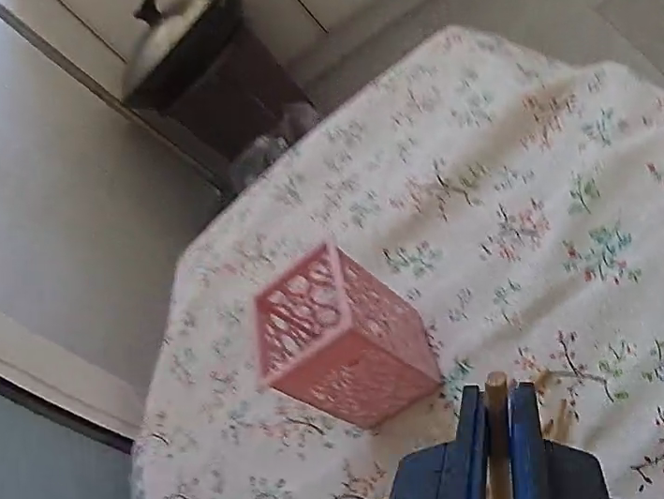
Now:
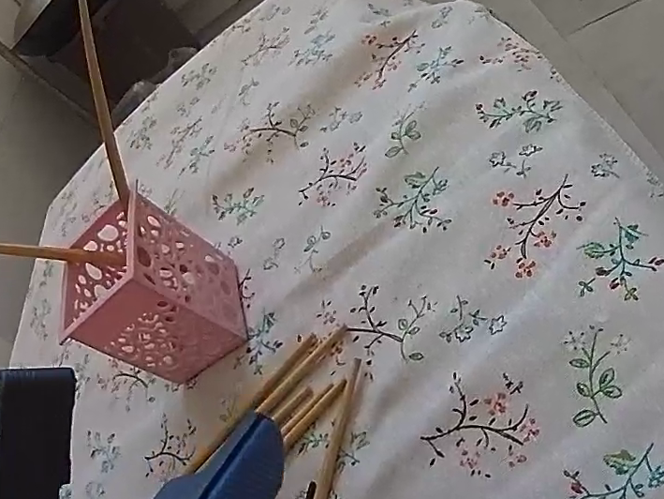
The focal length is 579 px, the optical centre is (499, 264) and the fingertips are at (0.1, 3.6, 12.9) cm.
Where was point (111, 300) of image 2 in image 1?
[323, 349]
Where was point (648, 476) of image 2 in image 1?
out of view
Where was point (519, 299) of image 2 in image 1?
out of view
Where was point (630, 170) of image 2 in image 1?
out of view
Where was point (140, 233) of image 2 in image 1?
[345, 285]
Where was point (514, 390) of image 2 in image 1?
out of view
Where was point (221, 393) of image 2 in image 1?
[414, 437]
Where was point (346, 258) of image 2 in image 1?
[539, 308]
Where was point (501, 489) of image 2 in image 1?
out of view
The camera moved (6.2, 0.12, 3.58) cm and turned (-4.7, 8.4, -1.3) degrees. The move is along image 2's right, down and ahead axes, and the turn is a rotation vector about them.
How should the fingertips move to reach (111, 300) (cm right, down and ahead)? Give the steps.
In image 1: (323, 349)
Lens distortion: too large to triangulate
Depth by eye ≈ 25.3 cm
Right of the camera ≈ -20.3 cm
Down from the camera ≈ 1.9 cm
Offset = (right, down, depth) - fingertips = (-20.3, 1.9, 25.3) - (0.1, 3.6, 12.9) = (-20.4, -1.7, 12.4) cm
Between the fingers? no
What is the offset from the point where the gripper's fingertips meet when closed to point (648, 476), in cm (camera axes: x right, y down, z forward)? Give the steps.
In image 1: out of view, so can't triangulate
Depth by eye ≈ 22.6 cm
Right of the camera ≈ 6.3 cm
Down from the camera ≈ 8.9 cm
Offset = (right, down, depth) - fingertips = (6.3, 8.9, 22.6) - (0.1, 3.6, 12.9) = (6.2, 5.3, 9.7) cm
Between the fingers? no
